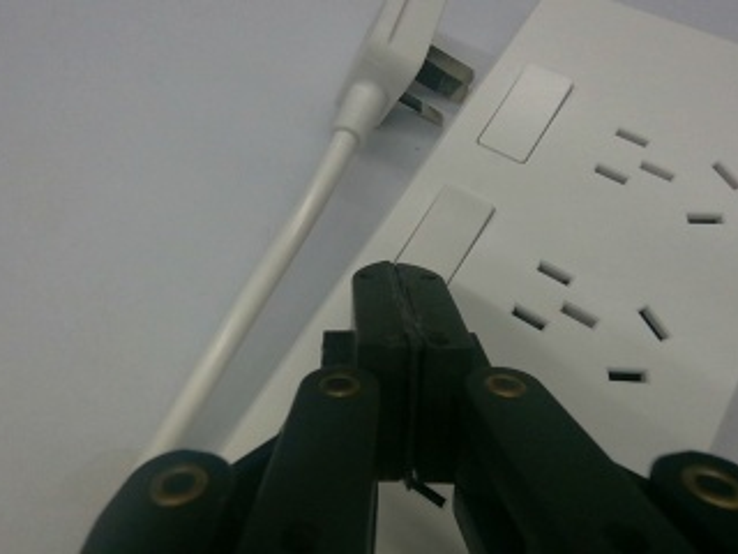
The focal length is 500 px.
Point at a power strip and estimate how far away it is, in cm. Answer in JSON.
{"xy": [603, 211], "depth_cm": 11.9}
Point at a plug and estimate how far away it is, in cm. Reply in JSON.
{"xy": [400, 61], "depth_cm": 13.5}
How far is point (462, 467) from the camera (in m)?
0.071
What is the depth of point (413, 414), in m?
0.074
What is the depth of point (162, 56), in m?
0.190
